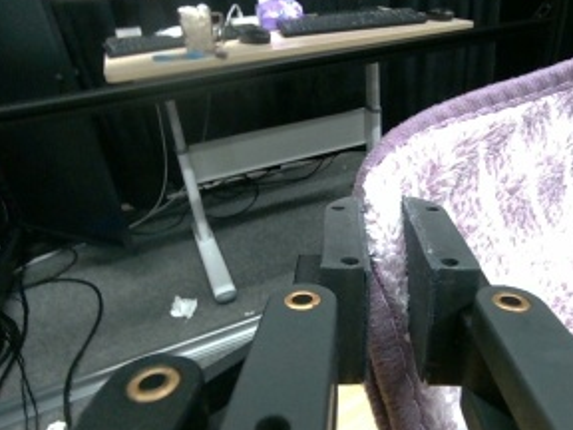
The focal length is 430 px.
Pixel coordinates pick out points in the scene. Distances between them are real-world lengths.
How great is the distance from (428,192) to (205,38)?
1071 millimetres

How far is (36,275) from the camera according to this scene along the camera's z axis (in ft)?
5.524

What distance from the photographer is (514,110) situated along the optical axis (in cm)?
12.1

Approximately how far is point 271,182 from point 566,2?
4.507ft

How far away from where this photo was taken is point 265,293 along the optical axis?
1.428 m

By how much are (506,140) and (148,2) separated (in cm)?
148.4

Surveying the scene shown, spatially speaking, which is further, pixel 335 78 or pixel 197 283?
pixel 335 78

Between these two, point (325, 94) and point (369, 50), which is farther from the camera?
point (325, 94)

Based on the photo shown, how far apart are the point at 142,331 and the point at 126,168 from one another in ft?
2.527

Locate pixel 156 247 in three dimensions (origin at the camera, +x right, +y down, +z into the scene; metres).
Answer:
(-0.493, 0.126, 1.732)

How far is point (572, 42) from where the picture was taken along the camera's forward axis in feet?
3.776

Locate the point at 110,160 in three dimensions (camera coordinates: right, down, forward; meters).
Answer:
(-0.699, -0.221, 1.827)

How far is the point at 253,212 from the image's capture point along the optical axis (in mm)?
1877

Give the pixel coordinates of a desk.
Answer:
(285, 50)

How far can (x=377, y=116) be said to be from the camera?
1698 mm

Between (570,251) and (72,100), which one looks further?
(72,100)

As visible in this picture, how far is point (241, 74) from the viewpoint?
3.059ft

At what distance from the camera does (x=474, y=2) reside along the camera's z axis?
2065mm
